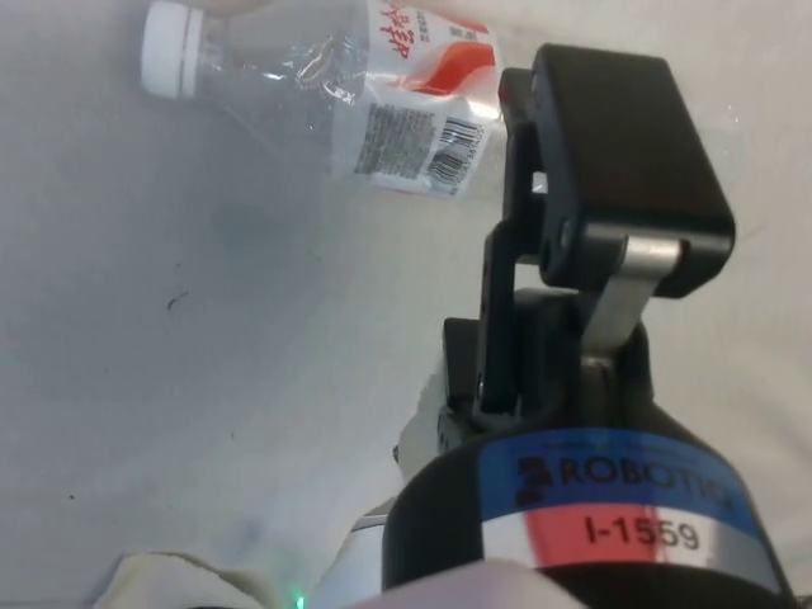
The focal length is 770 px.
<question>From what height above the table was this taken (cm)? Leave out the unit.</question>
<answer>29.4</answer>
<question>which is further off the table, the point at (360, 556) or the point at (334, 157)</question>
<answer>point at (334, 157)</answer>
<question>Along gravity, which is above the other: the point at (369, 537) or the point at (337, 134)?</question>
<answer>point at (337, 134)</answer>
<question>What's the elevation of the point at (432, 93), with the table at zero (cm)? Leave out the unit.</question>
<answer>5.9</answer>
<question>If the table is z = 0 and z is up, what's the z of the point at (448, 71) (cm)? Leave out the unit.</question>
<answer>5.3</answer>
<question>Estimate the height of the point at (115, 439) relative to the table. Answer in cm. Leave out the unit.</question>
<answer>0.0</answer>
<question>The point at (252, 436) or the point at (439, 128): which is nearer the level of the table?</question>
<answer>point at (252, 436)</answer>
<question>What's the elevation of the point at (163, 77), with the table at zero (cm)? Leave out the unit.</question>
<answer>4.5</answer>
